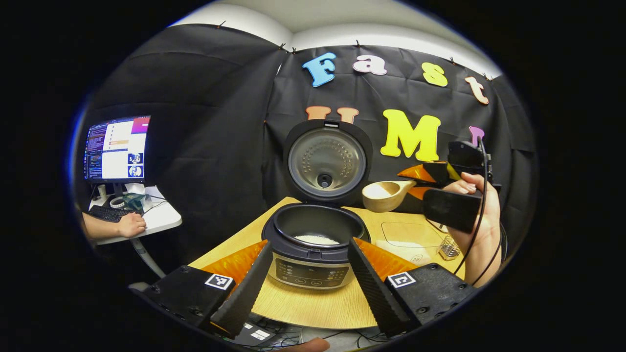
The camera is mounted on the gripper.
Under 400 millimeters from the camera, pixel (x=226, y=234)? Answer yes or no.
No.
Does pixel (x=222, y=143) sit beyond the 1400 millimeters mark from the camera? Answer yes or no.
No.
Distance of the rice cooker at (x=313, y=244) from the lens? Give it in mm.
About 212 millimeters.
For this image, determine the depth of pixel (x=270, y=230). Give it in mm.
About 248 millimeters.
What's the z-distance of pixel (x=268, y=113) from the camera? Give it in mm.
About 906 millimeters.
